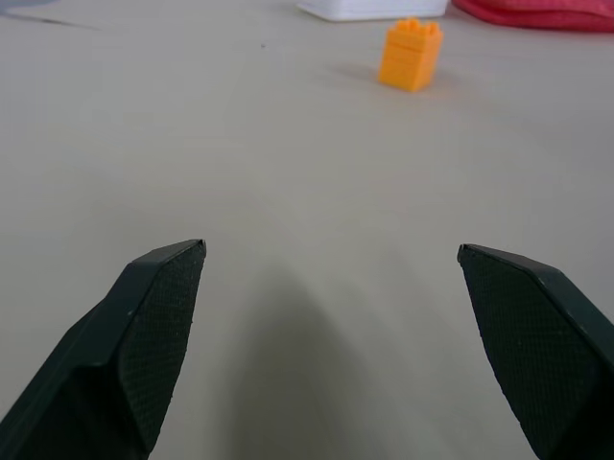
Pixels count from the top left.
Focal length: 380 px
(1) Could you check which is nearer to the camera, the spot at (124, 279) or the spot at (383, 366)?
Solution: It's the spot at (124, 279).
(2) what depth is the spot at (150, 406) at
Give it in centimeters. Roughly is fine.
Solution: 7 centimeters.
(3) Is the spot at (548, 425) nearer the camera than the spot at (411, 328), or is it the reverse?
Solution: The spot at (548, 425), by the look of it.
(4) Tell me the distance between the camera and the spot at (384, 399). Give it in centimeters. Roughly is fine.
Solution: It's 10 centimeters away.
(5) Determine the distance from the spot at (150, 406) to the spot at (411, 328). Give it in centimeters. Roughly is fine.
Solution: It's about 7 centimeters.
(6) how far between the spot at (384, 399) and the spot at (383, 366)
Give it in centimeters. Roughly is fine.
Solution: roughly 1 centimeter
(7) camera to the spot at (386, 398) distance pls
Give it in centimeters. Roughly is fine.
Solution: 10 centimeters.
